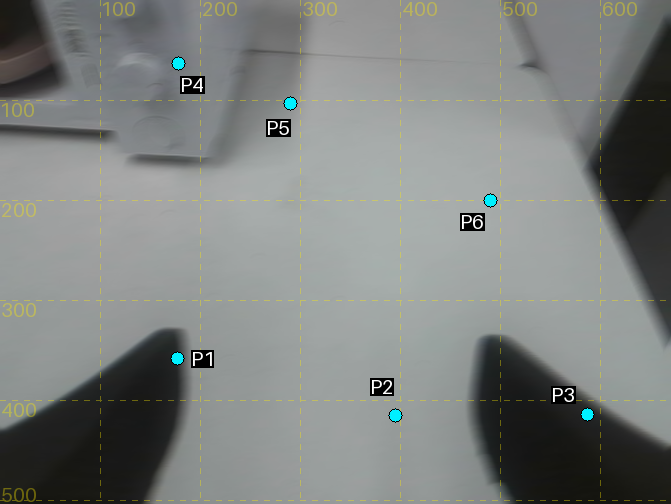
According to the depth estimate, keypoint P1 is 4.3 inches from the camera.
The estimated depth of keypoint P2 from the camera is 14.4 inches.
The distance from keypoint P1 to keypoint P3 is 3.1 inches.
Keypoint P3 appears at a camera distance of 3.5 inches.
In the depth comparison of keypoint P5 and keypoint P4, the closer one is keypoint P4.
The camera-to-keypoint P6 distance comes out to 20.6 inches.
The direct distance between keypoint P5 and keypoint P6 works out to 10.2 inches.
